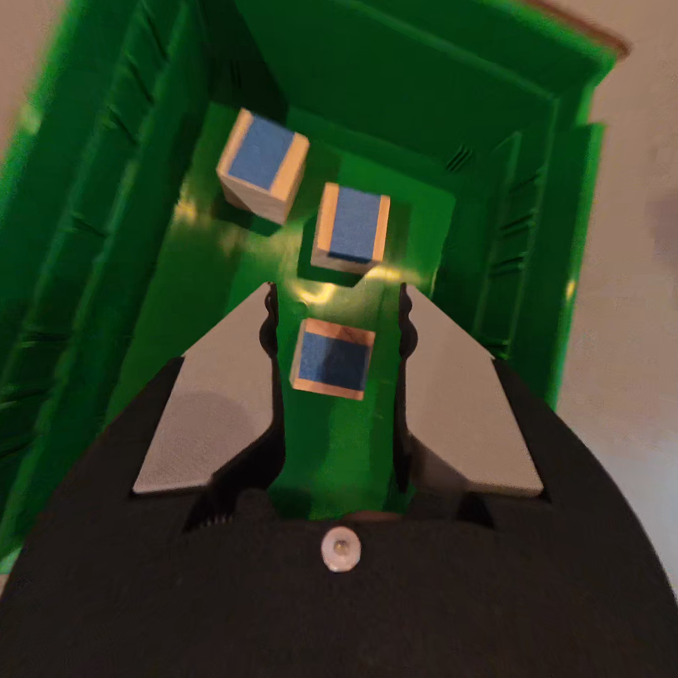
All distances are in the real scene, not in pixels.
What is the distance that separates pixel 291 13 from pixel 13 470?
0.806 feet

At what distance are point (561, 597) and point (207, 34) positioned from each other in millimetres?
268

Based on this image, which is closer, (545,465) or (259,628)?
(259,628)

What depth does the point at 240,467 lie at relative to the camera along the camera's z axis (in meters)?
0.07

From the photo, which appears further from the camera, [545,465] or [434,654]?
[545,465]

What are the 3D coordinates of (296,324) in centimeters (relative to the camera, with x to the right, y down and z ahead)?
(-2.8, -1.2, 22.0)

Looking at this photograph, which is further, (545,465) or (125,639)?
(545,465)

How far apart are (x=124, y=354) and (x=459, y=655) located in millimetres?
211

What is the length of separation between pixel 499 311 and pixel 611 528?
13.3cm

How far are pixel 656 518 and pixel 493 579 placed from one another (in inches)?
13.26

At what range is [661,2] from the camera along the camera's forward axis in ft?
0.92

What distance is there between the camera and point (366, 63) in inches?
6.92

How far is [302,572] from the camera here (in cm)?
5.0

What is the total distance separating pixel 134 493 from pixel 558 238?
0.18 meters

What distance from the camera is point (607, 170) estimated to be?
0.27 metres

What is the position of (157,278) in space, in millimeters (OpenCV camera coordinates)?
(-111, -39, 202)

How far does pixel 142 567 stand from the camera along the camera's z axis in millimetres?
50

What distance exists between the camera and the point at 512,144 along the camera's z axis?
0.19 meters

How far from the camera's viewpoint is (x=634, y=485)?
0.27 metres

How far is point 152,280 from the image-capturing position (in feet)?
0.66

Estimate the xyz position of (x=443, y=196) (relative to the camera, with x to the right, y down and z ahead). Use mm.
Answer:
(76, -107, 239)
